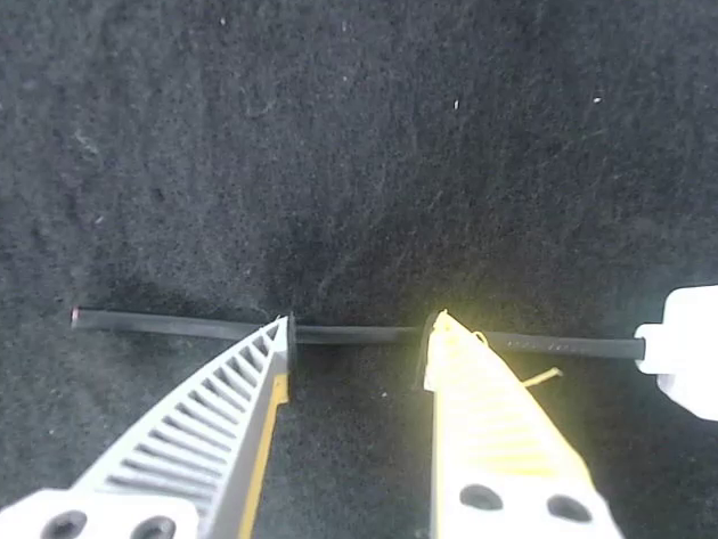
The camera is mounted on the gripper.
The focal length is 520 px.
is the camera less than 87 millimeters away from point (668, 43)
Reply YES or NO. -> NO.
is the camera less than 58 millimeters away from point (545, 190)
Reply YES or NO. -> NO.
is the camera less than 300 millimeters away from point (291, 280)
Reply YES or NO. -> YES.
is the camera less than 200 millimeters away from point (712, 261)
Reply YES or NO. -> YES.
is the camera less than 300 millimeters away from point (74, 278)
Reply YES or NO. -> YES.
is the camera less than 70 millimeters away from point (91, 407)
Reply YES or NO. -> NO.
